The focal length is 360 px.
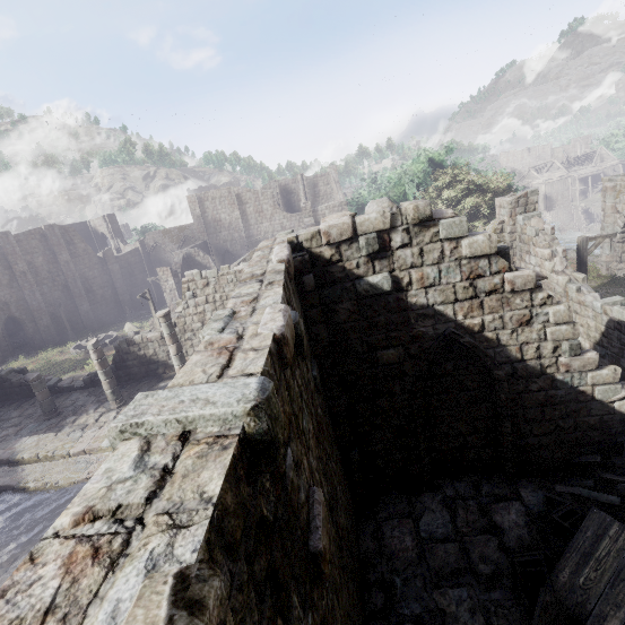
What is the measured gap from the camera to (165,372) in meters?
19.1

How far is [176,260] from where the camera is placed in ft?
124

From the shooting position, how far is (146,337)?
18.4 m

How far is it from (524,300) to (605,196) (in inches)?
889

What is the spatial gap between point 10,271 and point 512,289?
44.2 metres

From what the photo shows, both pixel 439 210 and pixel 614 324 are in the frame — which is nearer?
pixel 439 210

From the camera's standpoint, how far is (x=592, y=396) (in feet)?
27.4

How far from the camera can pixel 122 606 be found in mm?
985

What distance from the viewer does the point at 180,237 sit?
156 feet

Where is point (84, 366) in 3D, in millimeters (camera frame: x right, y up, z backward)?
(-18381, -4270, -28886)

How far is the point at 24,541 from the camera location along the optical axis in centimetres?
1069

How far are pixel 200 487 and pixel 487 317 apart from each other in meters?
7.48

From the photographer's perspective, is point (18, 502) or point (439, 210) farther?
point (18, 502)

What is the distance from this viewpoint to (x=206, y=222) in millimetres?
47419

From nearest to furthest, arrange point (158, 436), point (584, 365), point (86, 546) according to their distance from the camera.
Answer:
1. point (86, 546)
2. point (158, 436)
3. point (584, 365)

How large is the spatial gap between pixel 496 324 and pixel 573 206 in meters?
82.6

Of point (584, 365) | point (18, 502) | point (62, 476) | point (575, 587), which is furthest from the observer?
point (62, 476)

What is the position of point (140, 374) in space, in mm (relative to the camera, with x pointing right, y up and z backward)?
(-9143, -3236, -19148)

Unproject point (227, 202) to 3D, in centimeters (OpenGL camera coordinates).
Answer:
(-1114, 1440, -4628)

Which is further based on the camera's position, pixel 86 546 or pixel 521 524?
pixel 521 524

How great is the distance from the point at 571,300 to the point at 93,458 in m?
18.9

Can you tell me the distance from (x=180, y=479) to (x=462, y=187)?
99.6ft

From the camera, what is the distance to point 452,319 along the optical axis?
7.65 m
